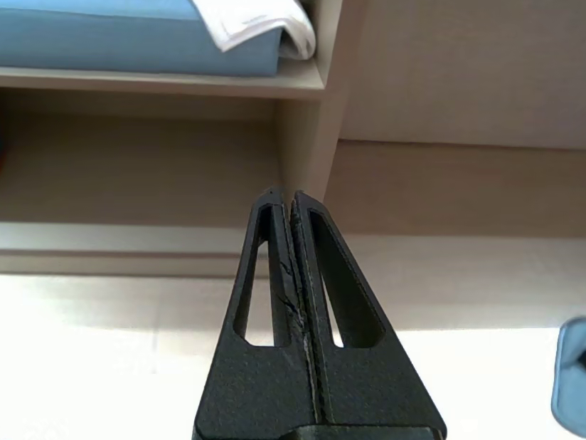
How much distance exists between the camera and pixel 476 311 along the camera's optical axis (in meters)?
0.98

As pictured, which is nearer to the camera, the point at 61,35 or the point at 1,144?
the point at 61,35

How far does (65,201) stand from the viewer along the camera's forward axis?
94.1 cm

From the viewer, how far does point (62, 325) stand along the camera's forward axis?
2.665 ft

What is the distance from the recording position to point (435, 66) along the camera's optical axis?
4.127 feet

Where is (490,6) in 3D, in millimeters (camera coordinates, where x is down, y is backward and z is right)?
(-526, -1165, 482)

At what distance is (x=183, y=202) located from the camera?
0.99 m

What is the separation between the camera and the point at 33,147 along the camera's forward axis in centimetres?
105.2

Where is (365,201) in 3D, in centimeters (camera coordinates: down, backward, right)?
(-4.9, -119.3, 18.2)

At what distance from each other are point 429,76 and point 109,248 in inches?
37.17

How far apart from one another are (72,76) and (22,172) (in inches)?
18.26

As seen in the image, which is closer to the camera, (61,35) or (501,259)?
(61,35)

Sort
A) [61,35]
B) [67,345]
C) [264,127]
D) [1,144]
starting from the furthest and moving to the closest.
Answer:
1. [264,127]
2. [1,144]
3. [67,345]
4. [61,35]

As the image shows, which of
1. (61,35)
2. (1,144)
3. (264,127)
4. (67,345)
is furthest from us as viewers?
(264,127)

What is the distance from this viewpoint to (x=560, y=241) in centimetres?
118.2

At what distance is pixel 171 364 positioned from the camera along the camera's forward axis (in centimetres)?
79.2

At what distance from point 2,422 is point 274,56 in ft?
2.31

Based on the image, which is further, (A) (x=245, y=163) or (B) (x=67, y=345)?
(A) (x=245, y=163)

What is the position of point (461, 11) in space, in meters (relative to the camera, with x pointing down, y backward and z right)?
(-0.515, -1.166, 0.415)

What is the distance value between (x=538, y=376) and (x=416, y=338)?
227 mm

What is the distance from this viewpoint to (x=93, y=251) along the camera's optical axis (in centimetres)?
86.3

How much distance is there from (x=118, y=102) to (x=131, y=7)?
58.8 centimetres

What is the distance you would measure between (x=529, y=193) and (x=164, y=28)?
1087 mm
